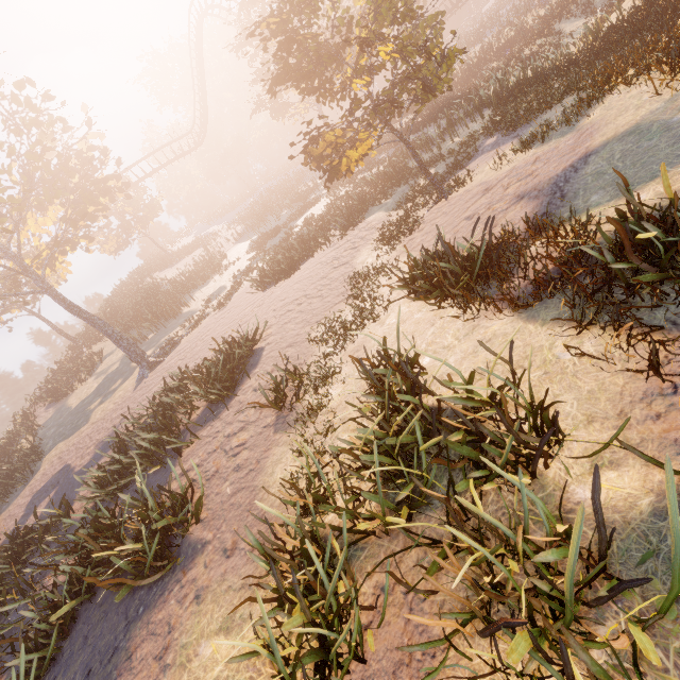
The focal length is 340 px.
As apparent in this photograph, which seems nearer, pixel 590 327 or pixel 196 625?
pixel 590 327

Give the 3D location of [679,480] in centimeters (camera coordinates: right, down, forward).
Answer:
(270, 112, 271)

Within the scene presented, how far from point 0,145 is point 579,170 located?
20256mm

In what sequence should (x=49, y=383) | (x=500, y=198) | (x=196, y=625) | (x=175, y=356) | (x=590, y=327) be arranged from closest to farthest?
(x=590, y=327), (x=196, y=625), (x=500, y=198), (x=175, y=356), (x=49, y=383)

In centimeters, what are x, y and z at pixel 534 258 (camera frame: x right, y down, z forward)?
(348, -145, 606)

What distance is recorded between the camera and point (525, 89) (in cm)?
1438

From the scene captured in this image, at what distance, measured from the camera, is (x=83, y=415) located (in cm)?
1989

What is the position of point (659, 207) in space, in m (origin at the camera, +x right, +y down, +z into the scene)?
(4.54, -1.88, 4.83)

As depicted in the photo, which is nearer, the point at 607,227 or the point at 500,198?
the point at 607,227

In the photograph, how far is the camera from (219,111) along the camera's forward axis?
2325 inches

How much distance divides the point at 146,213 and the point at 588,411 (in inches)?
1698

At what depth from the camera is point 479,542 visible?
335 cm

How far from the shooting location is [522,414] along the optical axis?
409cm

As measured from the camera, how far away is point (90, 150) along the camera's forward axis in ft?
66.5

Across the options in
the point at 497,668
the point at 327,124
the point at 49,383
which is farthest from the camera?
the point at 49,383

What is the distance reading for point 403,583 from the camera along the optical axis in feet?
10.9

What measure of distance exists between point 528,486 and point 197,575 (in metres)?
5.24

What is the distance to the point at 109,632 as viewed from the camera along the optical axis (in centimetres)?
562

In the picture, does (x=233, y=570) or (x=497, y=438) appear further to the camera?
(x=233, y=570)

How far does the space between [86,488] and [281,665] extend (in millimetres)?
9061

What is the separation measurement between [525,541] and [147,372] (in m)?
20.0

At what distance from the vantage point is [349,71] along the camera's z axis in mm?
11531

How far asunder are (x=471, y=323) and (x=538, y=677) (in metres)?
4.69
